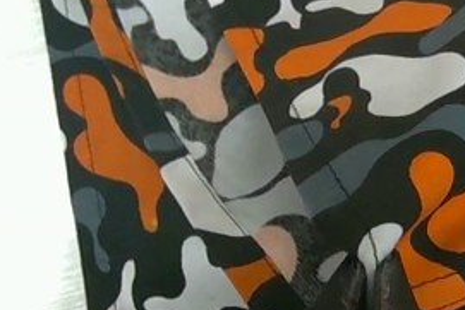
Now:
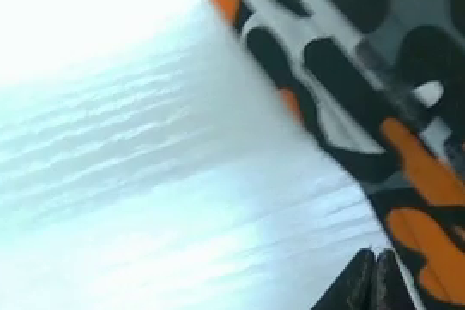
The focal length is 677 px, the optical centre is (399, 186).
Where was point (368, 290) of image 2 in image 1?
on the gripper
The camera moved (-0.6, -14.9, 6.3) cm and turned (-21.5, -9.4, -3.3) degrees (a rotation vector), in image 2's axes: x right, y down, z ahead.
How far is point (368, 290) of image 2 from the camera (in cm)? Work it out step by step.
Match in image 1: it moves with the camera, so can't triangulate
Depth ≈ 11.7 cm
